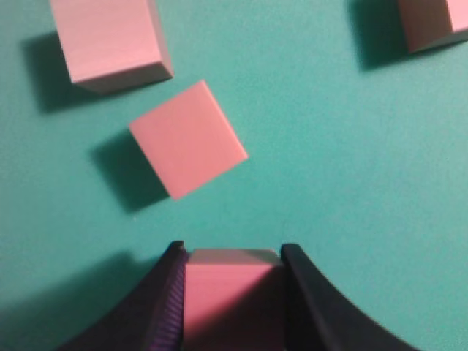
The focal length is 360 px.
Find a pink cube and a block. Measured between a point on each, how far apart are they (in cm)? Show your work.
Pink cube: at (434, 23), depth ≈ 13.0 cm
Block: at (187, 139), depth ≈ 11.8 cm
Offset across the image ≈ 9.7 cm
Depth offset = 13.0 - 11.8 = 1.2 cm
Total distance = sqrt(offset across the image^2 + depth offset^2) = sqrt(9.7^2 + 1.2^2) = 9.8 cm
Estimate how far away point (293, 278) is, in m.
0.097
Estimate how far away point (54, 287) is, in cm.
14.9
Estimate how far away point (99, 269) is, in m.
0.149
